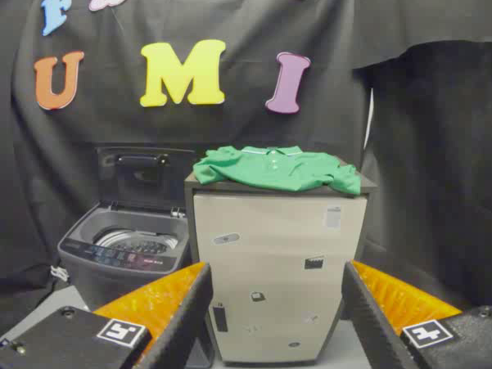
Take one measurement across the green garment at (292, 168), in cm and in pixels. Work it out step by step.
Actual size ~ 33.9 cm
Edge pixels: (197, 162), (357, 173)
Apparent size = sqrt((357 - 197)**2 + (173 - 162)**2) = 160 px
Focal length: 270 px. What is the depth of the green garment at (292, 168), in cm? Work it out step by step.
Depth = focal length * actual size / apparent size = 270 * 33.9 / 160 = 57.2 cm
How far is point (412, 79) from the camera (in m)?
0.77
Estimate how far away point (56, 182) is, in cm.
102.4
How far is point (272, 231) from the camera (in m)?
0.52
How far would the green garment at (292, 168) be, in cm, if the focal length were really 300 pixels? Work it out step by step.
Depth = focal length * actual size / apparent size = 300 * 33.9 / 160 = 63.6 cm
